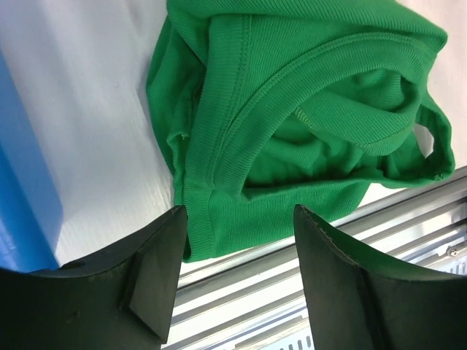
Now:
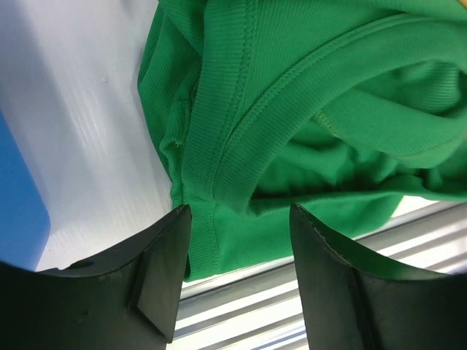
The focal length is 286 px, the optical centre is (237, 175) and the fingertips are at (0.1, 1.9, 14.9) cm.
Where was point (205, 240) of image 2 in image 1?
[202, 225]
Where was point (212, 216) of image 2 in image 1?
[207, 205]
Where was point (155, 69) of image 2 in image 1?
[162, 74]
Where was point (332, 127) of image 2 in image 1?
[309, 120]
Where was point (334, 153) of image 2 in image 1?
[310, 148]
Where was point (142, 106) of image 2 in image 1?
[149, 107]
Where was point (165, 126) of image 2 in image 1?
[168, 124]
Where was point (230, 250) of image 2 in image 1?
[223, 236]
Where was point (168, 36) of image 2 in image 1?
[175, 48]
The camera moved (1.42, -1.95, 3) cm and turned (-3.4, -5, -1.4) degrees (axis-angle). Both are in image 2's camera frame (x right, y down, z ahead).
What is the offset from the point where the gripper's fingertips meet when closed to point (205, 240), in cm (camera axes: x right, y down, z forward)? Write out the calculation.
Same point in image 1: (202, 225)
Lens distortion: small
With the camera's turn undone = (202, 225) rotated by (3.4, 5, 1.4) degrees = (226, 207)
Parallax in y = 207 - 240 = -33 px
Pixels from centre = 207 - 175 = 32 px
Depth = (focal length * move down - pixels from centre * move ahead) / parallax = (286 * (-1.95) - 32 * 3) / (-33) = (-557.7 - 96) / (-33) = -653.7 / (-33) = 19.8 cm
Right of the camera = (x - centre x) * depth / focal length = (205 - 237) * 19.8 / 286 = -2.2 cm
Down from the camera = (y - centre y) * depth / focal length = (240 - 175) * 19.8 / 286 = 4.5 cm
Offset = (right, down, depth) - fingertips = (-2.2, 4.5, 19.8) - (0.1, 1.9, 14.9) = (-2.3, 2.6, 4.9) cm
Between the fingers? no
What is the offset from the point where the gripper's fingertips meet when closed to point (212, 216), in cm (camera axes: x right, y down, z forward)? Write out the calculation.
Same point in image 1: (207, 205)
Lens distortion: small
With the camera's turn undone = (207, 205) rotated by (3.4, 5, 1.4) degrees = (232, 187)
Parallax in y = 187 - 216 = -29 px
Pixels from centre = 187 - 175 = 12 px
Depth = (focal length * move down - pixels from centre * move ahead) / parallax = (286 * (-1.95) - 12 * 3) / (-29) = (-557.7 - 36) / (-29) = -593.7 / (-29) = 20.5 cm
Right of the camera = (x - centre x) * depth / focal length = (212 - 237) * 20.5 / 286 = -1.8 cm
Down from the camera = (y - centre y) * depth / focal length = (216 - 175) * 20.5 / 286 = 2.9 cm
Offset = (right, down, depth) - fingertips = (-1.8, 2.9, 20.5) - (0.1, 1.9, 14.9) = (-1.9, 1.0, 5.6) cm
Between the fingers? no
